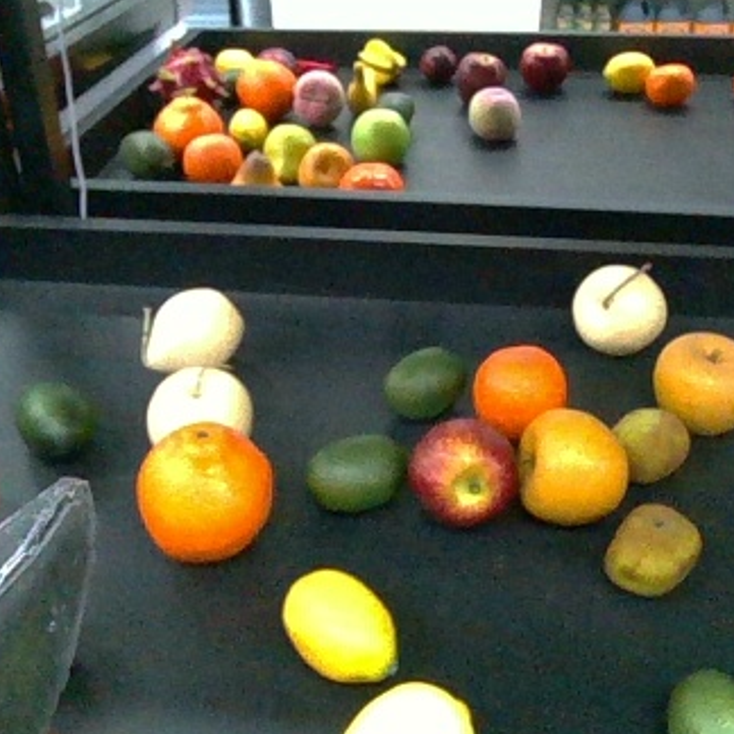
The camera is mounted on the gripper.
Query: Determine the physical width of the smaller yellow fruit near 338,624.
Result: 72 millimeters.
